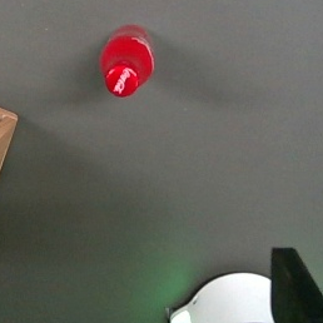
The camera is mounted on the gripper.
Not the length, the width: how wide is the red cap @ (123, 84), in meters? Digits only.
0.026
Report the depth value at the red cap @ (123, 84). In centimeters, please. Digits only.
39.1
